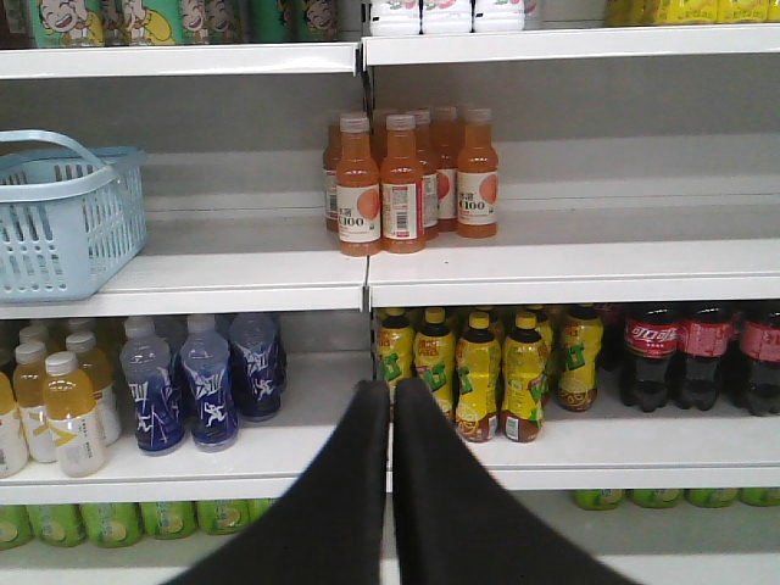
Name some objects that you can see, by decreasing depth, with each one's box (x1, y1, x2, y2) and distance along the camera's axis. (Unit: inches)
green can: [629, 489, 684, 508], 44.8 in
green can: [574, 489, 624, 511], 44.6 in
green can: [196, 500, 250, 535], 43.5 in
green can: [140, 502, 197, 540], 43.2 in
green can: [27, 505, 85, 547], 42.7 in
green can: [80, 503, 143, 548], 42.6 in
cola bottle: [619, 302, 679, 412], 37.7 in
cola bottle: [669, 302, 732, 411], 37.5 in
orange juice bottle: [431, 106, 459, 232], 37.2 in
orange juice bottle: [457, 108, 498, 238], 36.2 in
yellow bottle: [413, 307, 456, 420], 36.1 in
yellow bottle: [66, 330, 121, 445], 35.5 in
orange juice bottle: [408, 108, 439, 240], 35.4 in
yellow bottle: [13, 341, 56, 463], 34.7 in
yellow bottle: [44, 351, 106, 477], 33.8 in
orange juice bottle: [380, 115, 425, 254], 33.7 in
orange juice bottle: [336, 112, 381, 256], 33.4 in
light blue plastic basket: [0, 130, 146, 302], 28.3 in
green can: [28, 0, 104, 48], 27.1 in

